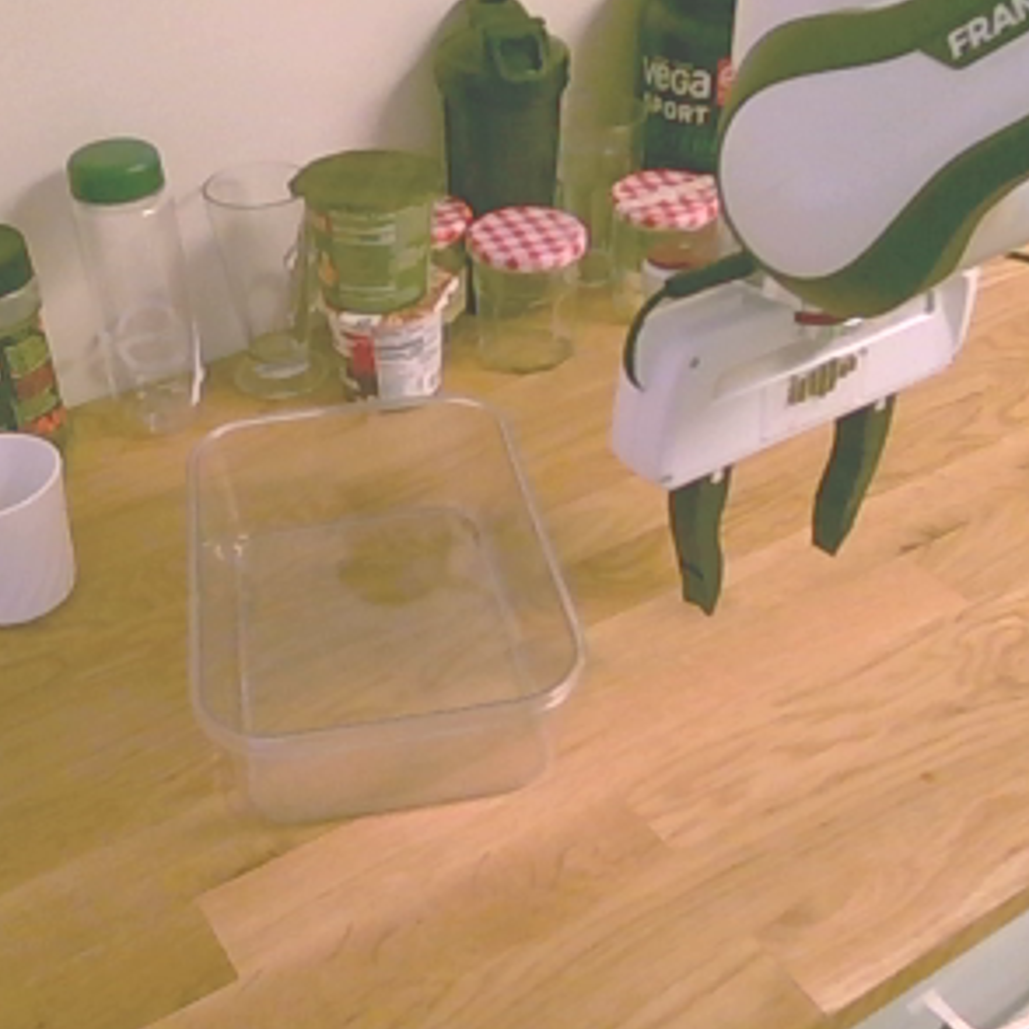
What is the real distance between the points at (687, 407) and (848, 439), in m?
0.14
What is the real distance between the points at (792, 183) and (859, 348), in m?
0.22
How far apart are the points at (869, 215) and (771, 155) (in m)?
0.04
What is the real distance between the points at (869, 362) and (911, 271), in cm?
21.9
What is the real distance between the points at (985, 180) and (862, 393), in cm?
25.9
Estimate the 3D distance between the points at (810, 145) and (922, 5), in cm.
5.0
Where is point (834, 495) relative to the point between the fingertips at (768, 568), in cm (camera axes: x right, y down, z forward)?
3.4, -3.8, -0.3
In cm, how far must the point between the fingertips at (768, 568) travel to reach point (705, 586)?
5.3
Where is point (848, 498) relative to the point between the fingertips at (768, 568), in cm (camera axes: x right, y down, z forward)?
3.8, -3.6, -1.1
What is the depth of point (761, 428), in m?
0.62
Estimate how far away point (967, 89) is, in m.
0.39
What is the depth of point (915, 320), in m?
0.65
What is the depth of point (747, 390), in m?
0.60
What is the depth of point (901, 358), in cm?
65.5
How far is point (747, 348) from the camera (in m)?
0.59
